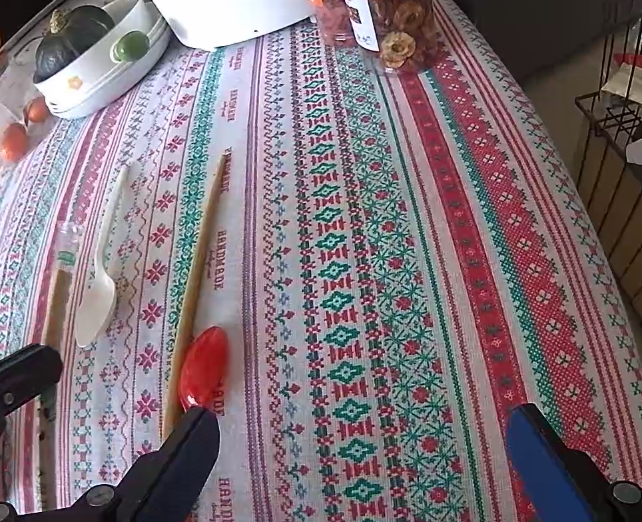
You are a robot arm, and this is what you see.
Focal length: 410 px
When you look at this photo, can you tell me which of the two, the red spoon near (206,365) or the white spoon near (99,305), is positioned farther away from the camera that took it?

The white spoon.

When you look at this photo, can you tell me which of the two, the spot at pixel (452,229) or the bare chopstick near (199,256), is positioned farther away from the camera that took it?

The bare chopstick near (199,256).

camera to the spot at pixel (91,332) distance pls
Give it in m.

0.220 metres.

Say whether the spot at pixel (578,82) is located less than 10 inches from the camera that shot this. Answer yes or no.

No.

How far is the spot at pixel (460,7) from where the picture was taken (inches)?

17.8 inches.

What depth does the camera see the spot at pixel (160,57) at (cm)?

38.9 centimetres.

